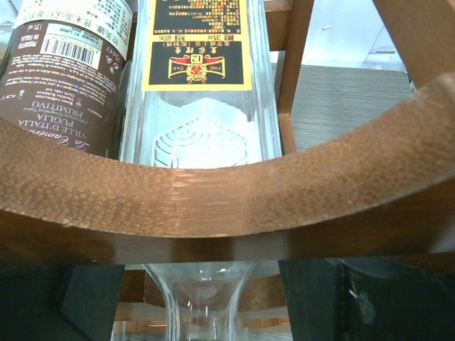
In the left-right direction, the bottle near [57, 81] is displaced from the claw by 7.1 cm to the left.
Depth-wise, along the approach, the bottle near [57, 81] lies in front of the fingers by 5.1 cm.
